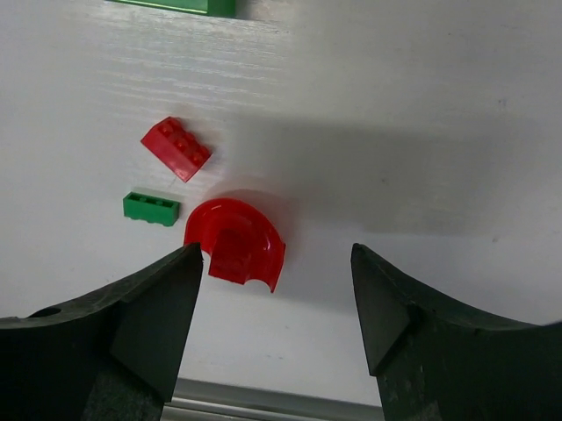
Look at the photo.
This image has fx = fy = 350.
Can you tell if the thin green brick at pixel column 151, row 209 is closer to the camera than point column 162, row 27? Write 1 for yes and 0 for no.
0
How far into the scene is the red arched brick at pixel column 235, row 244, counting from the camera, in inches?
6.0 in
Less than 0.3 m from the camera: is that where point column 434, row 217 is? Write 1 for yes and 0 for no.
1
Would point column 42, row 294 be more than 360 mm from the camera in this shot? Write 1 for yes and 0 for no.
0
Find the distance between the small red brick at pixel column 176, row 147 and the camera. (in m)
0.133 m
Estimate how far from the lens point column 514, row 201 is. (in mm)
146 mm
